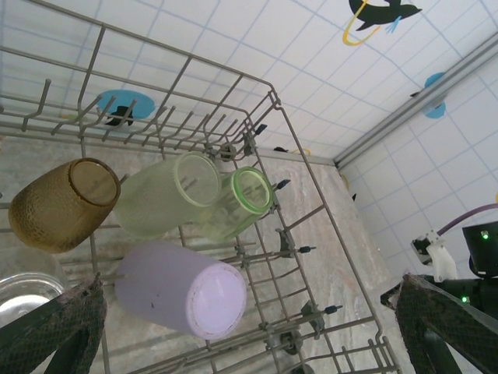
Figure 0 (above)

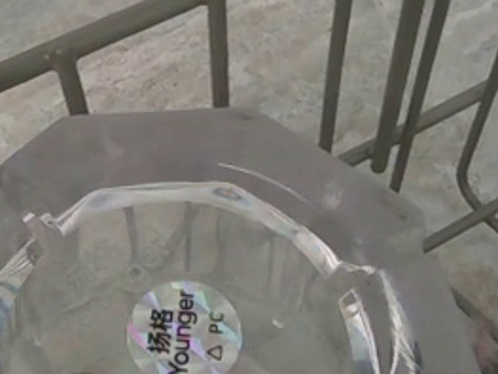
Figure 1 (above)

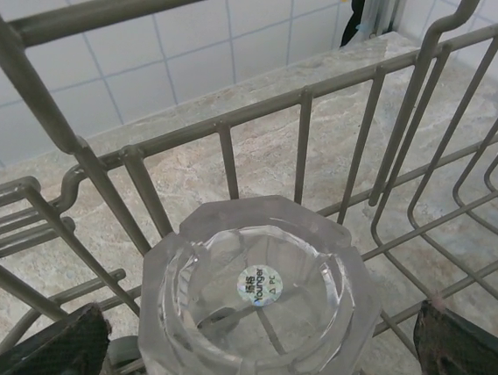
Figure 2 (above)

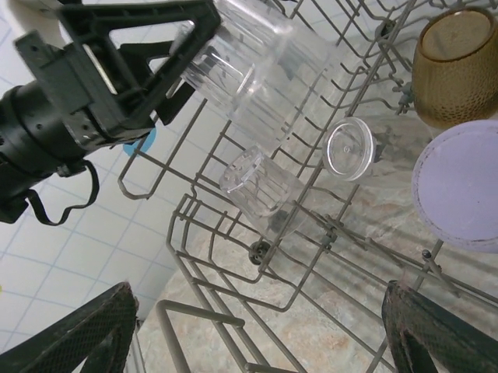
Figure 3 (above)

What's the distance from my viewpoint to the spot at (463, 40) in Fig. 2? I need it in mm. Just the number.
128
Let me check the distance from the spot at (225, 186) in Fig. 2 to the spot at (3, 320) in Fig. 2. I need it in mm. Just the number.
186
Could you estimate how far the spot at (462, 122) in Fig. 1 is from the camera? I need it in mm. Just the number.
319
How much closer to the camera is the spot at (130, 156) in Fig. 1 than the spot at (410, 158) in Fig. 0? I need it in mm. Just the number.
674
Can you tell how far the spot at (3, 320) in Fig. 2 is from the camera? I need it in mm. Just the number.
231
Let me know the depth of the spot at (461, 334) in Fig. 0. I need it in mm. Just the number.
68
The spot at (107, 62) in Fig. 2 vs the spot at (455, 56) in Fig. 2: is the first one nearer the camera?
yes
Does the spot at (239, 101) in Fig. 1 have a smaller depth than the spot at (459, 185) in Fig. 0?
yes
